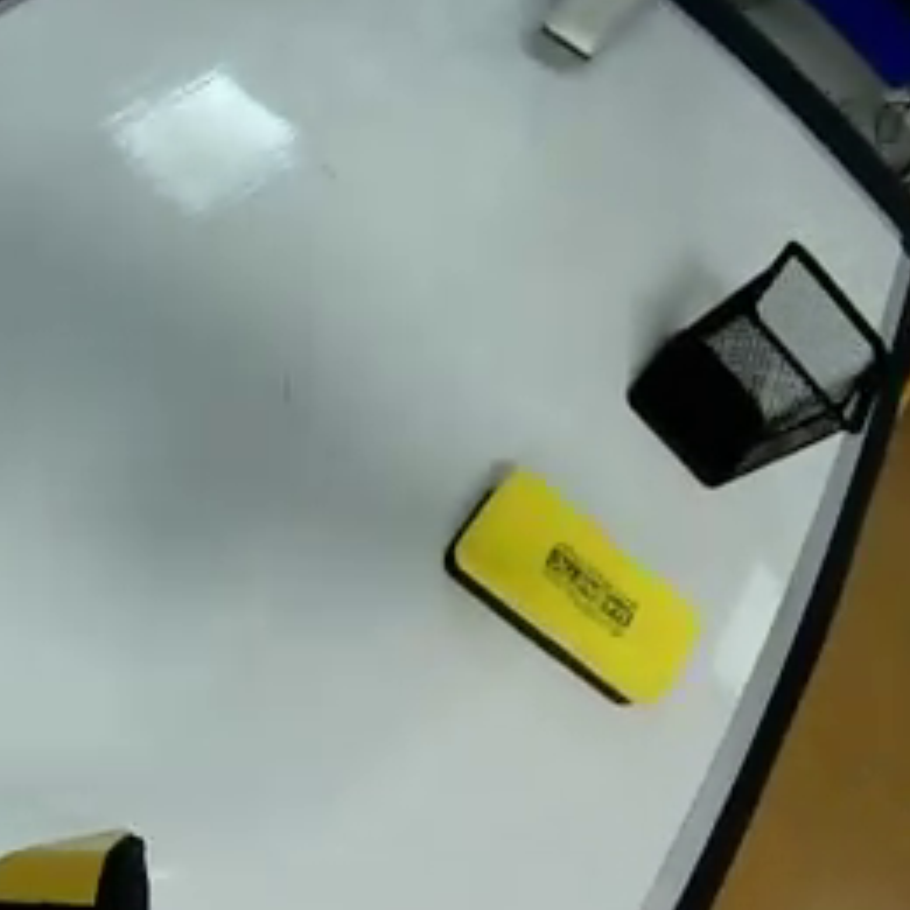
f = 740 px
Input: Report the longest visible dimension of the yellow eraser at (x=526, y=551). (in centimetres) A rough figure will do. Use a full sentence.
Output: The span of the yellow eraser at (x=526, y=551) along its longest direction is 11cm.
